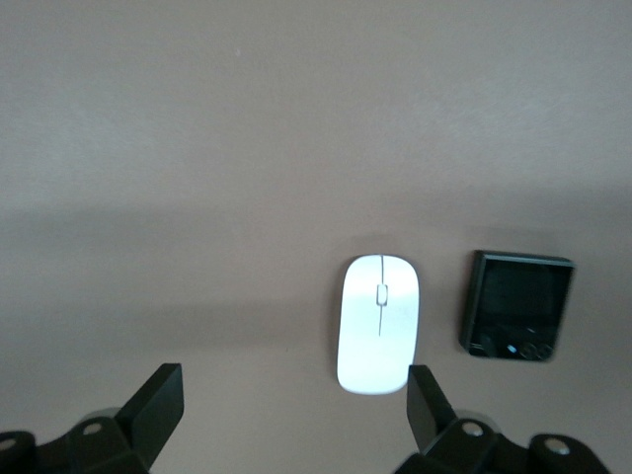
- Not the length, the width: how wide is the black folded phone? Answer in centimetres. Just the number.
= 7.6
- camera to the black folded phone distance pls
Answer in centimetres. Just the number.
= 29.1
